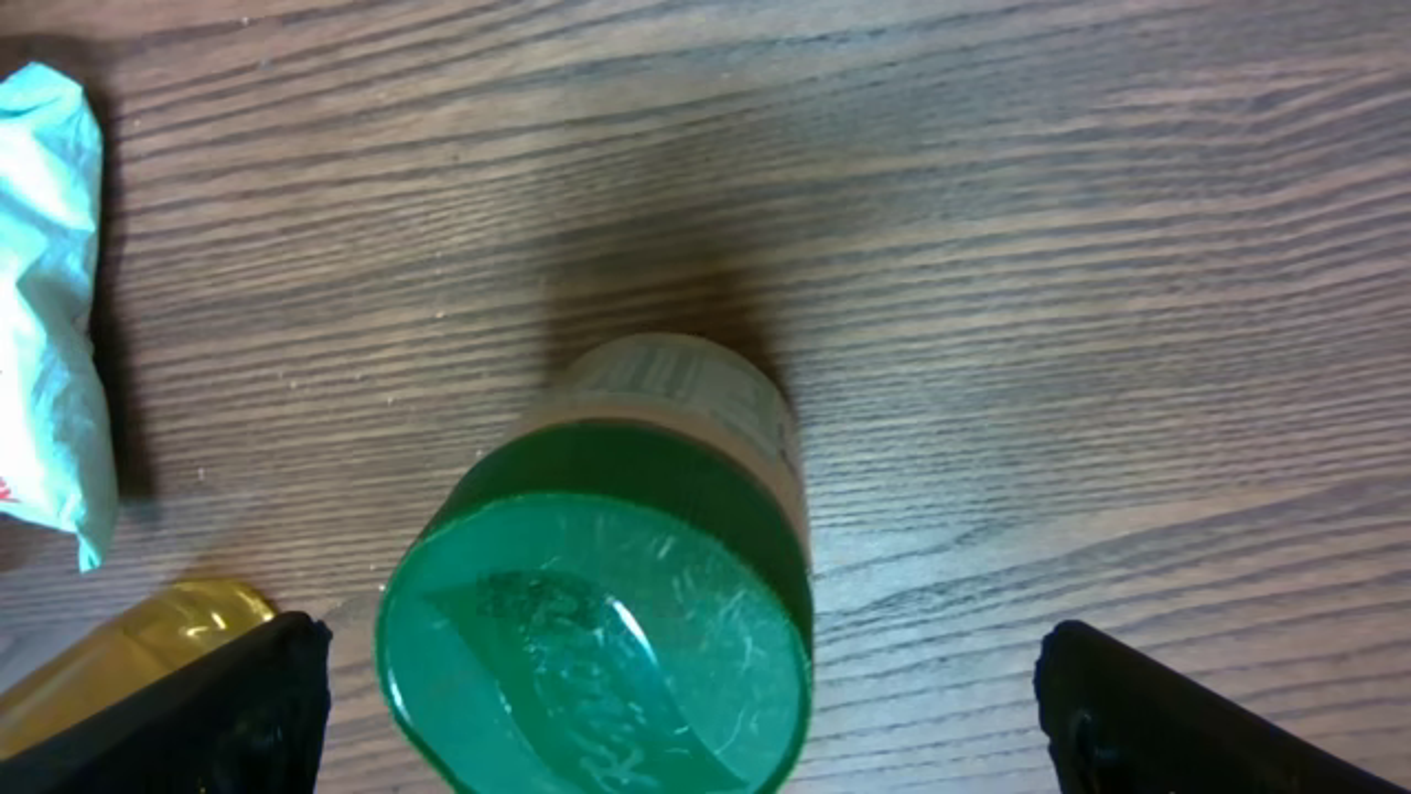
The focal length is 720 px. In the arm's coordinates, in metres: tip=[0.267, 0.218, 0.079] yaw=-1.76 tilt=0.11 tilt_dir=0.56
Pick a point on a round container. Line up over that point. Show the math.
Round container: at (596, 653)
Where the gripper would land: (699, 640)
Gap right in the picture ≈ -0.015 m
Gap up in the picture ≈ -0.004 m
Picture right, in the arm's axes = (cos(yaw), sin(yaw)) = (cos(-1.76), sin(-1.76)) = (-0.188, -0.982)
Picture up, in the arm's axes = (-sin(yaw), cos(yaw)) = (0.982, -0.188)
Move = gap right × picture right + gap up × picture up = -0.015 × (-0.188, -0.982) + (-0.004) × (0.982, -0.188) = (-0.001, 0.015) m
Goal = tip + move = (0.267, 0.218) + (-0.001, 0.015) = (0.266, 0.233) m
Distance to move = √((-0.001)² + 0.015²) = 0.015 m
Lined up before the move (within 0.02 m)? 0.015 < 0.02, so yes
